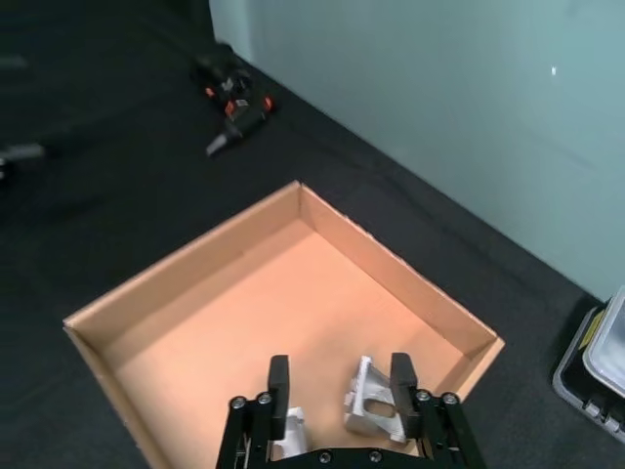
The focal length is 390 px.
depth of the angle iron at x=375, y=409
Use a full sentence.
The z-distance from the camera to the angle iron at x=375, y=409 is 24.8 centimetres.
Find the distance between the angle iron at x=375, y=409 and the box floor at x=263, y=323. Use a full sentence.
The direct distance between the angle iron at x=375, y=409 and the box floor at x=263, y=323 works out to 10.0 centimetres.
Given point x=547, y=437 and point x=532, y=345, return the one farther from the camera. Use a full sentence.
Comparing point x=547, y=437 with point x=532, y=345, the object at greater depth is point x=532, y=345.
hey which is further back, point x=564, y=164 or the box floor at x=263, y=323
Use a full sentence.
Seen from the camera, of point x=564, y=164 and the box floor at x=263, y=323 the further one is point x=564, y=164.
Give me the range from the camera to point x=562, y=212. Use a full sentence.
The scene depth at point x=562, y=212 is 58.7 centimetres.
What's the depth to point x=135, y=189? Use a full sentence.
The photo places point x=135, y=189 at a depth of 37.1 centimetres.
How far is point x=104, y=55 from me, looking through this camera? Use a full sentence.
The scene depth at point x=104, y=55 is 52.7 centimetres.
